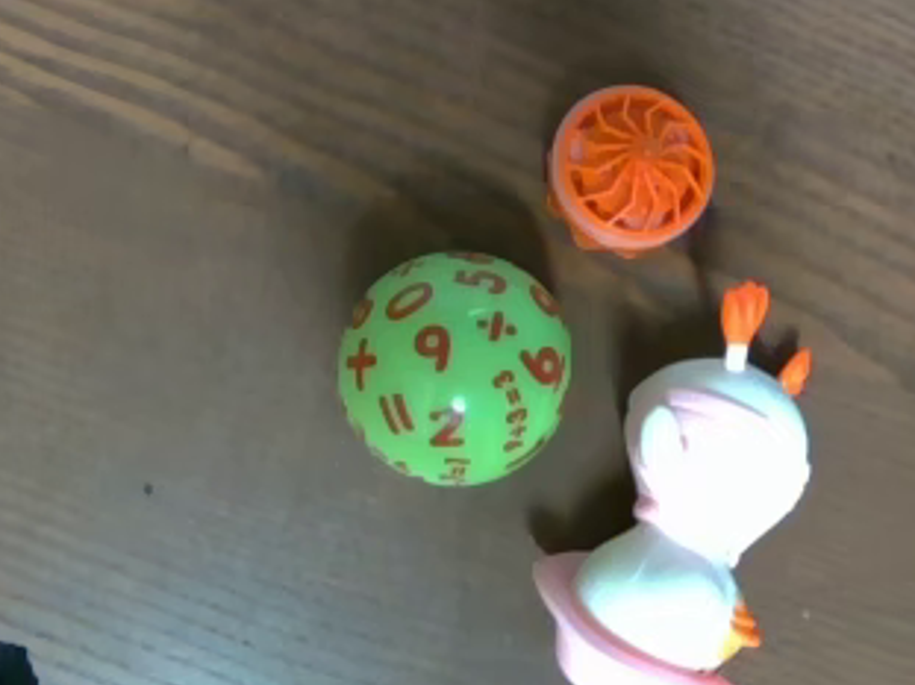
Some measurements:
**Question:** How wide should I open the fingers to get around the green ball-like toy at pixel (454, 342), in cm? Digits only.
**Answer:** 6.1

**Question:** For a two-finger grasp, how wide is the small orange round toy at pixel (631, 154), in cm? Digits only.
**Answer:** 5.2

**Question:** Of the small orange round toy at pixel (631, 154) and the green ball-like toy at pixel (454, 342), which has the smaller depth?
**Answer:** green ball-like toy

